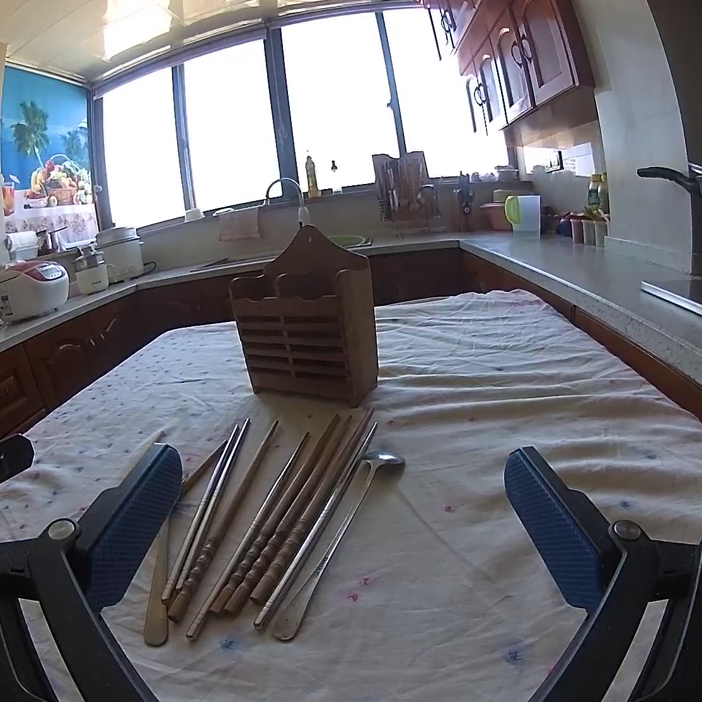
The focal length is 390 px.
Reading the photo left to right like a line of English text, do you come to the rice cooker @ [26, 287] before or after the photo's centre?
Before.
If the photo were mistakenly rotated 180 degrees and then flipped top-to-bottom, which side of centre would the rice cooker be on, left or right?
Right.
